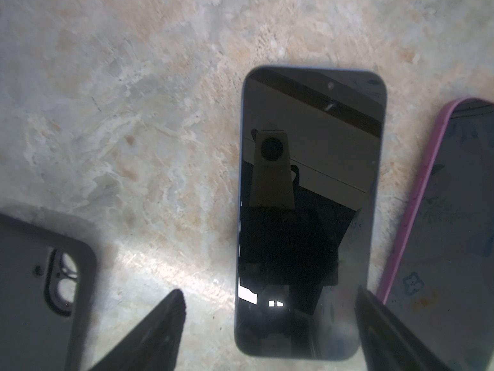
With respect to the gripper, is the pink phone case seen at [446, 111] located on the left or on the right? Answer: Right for the pink phone case seen at [446, 111].
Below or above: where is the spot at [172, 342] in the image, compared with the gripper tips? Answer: In the image, the spot at [172, 342] is below the gripper tips.
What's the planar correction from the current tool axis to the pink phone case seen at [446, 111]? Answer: Move 9.0 centimetres to the right and 6.7 centimetres up.
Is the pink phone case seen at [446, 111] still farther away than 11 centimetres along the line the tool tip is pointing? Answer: Nope
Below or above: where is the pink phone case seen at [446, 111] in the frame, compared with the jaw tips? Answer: In the frame, the pink phone case seen at [446, 111] is above the jaw tips.
